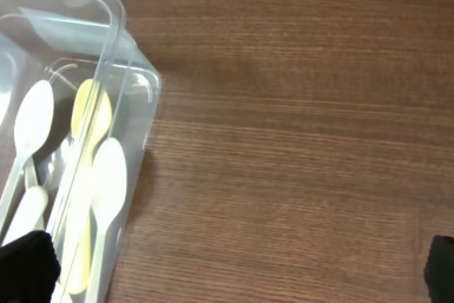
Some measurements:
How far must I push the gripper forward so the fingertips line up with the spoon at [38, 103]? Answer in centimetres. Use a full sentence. The forward offset of the spoon at [38, 103] from the gripper's fingertips along the gripper's axis is 20.7 centimeters.
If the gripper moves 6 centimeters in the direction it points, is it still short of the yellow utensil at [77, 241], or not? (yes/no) yes
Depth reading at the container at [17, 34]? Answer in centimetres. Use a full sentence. Along the camera's viewing axis, the container at [17, 34] is 29.9 centimeters out.
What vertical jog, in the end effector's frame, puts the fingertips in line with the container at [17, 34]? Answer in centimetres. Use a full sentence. The up/down offset of the container at [17, 34] from the tool axis, in the tool frame, is 0.2 centimeters up.
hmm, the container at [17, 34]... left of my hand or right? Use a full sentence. Relative to the end effector, the container at [17, 34] falls on the left.
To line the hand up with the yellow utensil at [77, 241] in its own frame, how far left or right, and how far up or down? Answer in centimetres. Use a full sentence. The in-plane displacement from the gripper axis to the yellow utensil at [77, 241] amounts to 11.9 centimeters left and 12.8 centimeters down.
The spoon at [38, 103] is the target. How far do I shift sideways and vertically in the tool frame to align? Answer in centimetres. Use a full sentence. Aligning the claw with the spoon at [38, 103] in the tool frame takes 16.3 centimeters left and 4.9 centimeters down.
